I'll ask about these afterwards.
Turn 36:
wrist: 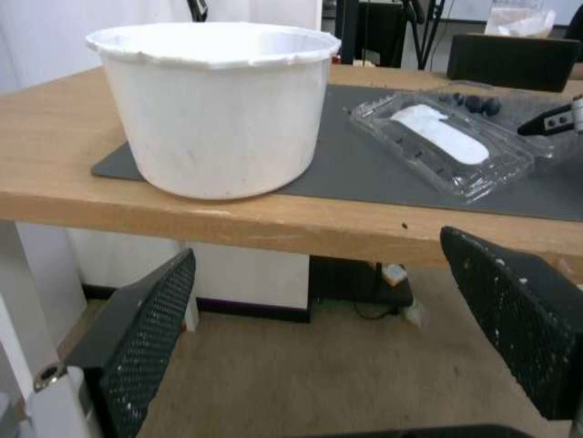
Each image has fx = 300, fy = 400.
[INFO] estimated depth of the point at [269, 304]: 46.5 inches
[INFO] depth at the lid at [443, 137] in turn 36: 12.3 inches
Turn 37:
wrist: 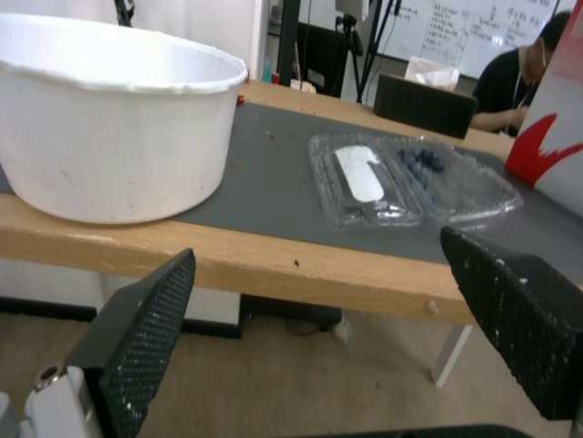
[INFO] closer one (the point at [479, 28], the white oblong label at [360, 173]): the white oblong label at [360, 173]
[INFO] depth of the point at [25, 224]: 8.4 inches
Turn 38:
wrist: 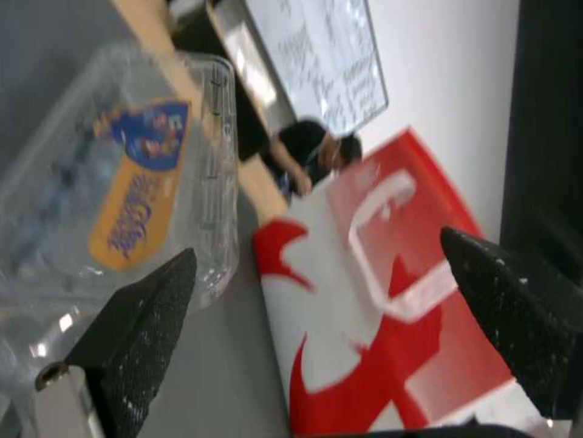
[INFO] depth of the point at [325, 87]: 108.4 inches
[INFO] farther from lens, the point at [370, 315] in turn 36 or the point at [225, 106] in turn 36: the point at [370, 315] in turn 36
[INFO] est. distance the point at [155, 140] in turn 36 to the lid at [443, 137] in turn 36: 11.1 inches
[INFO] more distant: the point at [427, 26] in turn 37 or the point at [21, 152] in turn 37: the point at [427, 26] in turn 37
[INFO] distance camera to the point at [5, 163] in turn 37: 8.4 inches
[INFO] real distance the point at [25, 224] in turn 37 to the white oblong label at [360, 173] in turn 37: 12.2 inches
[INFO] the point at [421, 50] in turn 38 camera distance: 105.1 inches
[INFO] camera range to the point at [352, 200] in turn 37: 12.3 inches
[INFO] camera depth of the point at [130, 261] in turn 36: 46.1 inches
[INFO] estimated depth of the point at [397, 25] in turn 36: 72.4 inches
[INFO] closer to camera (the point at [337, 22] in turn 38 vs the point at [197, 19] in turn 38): the point at [197, 19] in turn 38
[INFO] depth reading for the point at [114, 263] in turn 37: 8.7 inches
